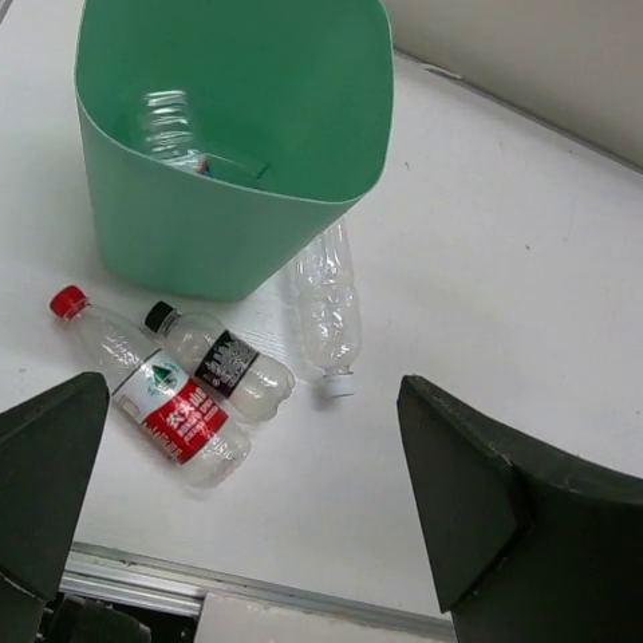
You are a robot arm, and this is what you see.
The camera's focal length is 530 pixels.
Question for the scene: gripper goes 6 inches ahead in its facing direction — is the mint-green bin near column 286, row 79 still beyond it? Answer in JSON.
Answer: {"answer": true}
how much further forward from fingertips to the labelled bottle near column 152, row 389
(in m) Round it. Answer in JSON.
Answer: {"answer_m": 0.17}
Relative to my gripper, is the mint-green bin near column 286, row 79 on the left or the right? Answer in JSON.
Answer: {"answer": "right"}
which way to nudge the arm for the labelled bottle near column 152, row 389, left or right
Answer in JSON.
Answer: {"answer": "left"}
